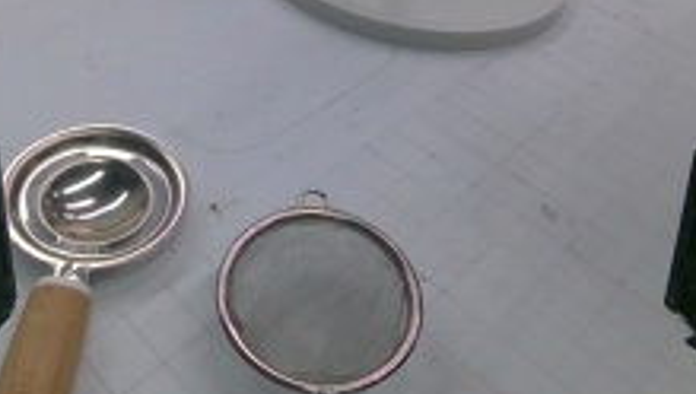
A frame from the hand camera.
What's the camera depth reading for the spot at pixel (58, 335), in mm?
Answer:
213
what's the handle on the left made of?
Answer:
It looks like wood.
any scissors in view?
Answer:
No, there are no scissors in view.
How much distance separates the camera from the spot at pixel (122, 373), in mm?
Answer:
230
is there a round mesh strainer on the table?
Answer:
Yes, there's a round mesh strainer with a metal rim.
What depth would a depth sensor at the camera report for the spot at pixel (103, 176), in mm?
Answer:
270
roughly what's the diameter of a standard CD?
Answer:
About 12 cm
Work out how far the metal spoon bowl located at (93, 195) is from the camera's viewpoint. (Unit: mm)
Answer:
263
